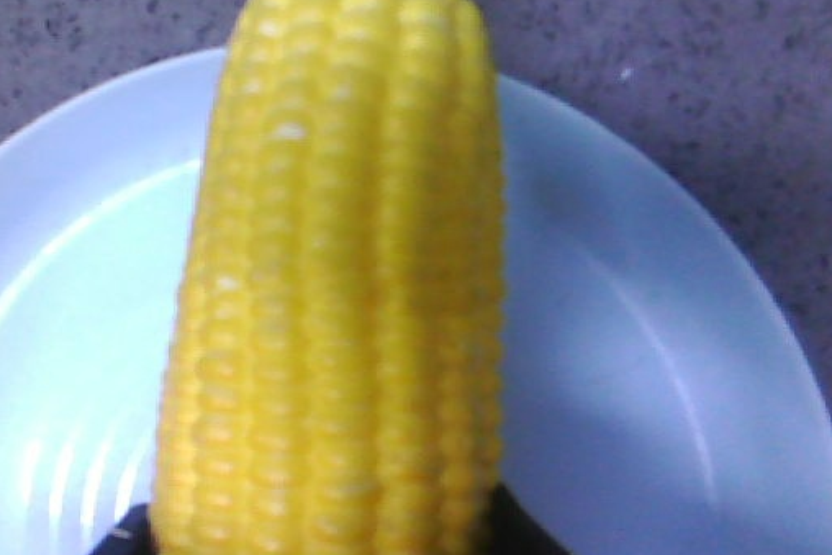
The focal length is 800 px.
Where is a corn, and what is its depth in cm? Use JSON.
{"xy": [331, 424], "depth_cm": 9.4}
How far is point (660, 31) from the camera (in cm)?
15.6
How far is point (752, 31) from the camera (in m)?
0.154
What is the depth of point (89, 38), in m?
0.173
